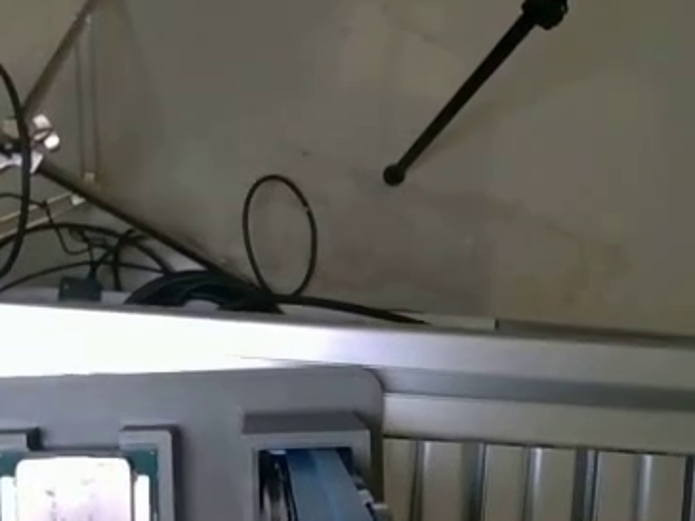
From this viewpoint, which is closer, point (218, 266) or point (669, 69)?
point (218, 266)

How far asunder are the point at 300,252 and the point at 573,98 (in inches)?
17.90

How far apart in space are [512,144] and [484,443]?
0.90 metres

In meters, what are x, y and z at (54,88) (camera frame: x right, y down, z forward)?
(-0.417, -0.245, 1.048)

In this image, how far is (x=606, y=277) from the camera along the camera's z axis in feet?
3.70

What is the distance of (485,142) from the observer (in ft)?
3.67

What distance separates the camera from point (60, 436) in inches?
9.47

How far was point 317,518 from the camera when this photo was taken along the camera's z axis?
14.9 cm

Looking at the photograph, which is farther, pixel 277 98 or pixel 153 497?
pixel 277 98

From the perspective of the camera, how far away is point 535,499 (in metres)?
0.27

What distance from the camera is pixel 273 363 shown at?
258 millimetres

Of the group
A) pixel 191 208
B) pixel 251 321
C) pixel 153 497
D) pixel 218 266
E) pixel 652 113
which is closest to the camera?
pixel 153 497

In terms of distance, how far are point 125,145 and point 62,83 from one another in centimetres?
12.8

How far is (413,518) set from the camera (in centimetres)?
26.4

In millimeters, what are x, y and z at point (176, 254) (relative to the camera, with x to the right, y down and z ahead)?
(-235, -8, 1014)

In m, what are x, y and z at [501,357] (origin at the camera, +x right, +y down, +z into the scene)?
(0.053, 0.035, 0.269)

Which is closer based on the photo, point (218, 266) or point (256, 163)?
point (218, 266)

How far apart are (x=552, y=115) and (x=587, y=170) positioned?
94 millimetres

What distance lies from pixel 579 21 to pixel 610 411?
3.252ft

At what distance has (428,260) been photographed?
3.591ft

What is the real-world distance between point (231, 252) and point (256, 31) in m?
0.32

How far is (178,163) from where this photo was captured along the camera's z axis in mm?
1059

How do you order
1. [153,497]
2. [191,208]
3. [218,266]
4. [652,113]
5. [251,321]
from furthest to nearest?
1. [652,113]
2. [191,208]
3. [218,266]
4. [251,321]
5. [153,497]
